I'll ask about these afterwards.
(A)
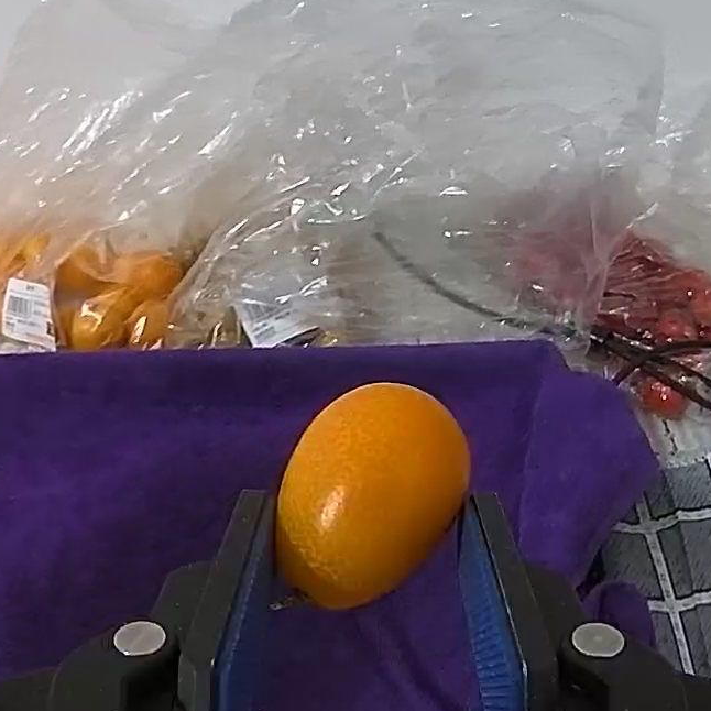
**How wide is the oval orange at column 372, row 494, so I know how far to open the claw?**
For the oval orange at column 372, row 494, the width is 4.2 centimetres.

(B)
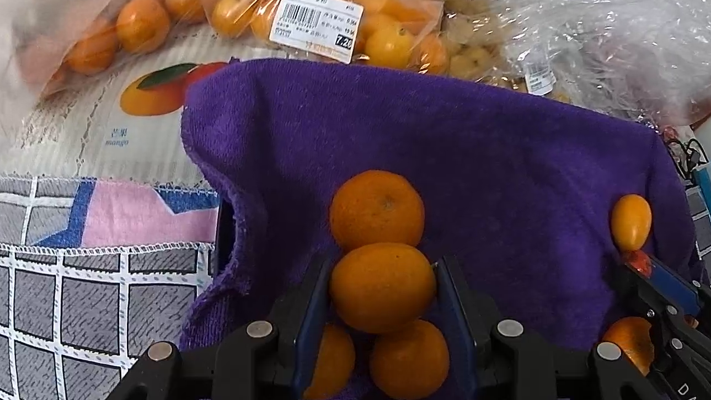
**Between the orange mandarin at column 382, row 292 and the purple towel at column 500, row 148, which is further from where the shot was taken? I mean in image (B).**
Of the purple towel at column 500, row 148 and the orange mandarin at column 382, row 292, the more remote from the camera is the purple towel.

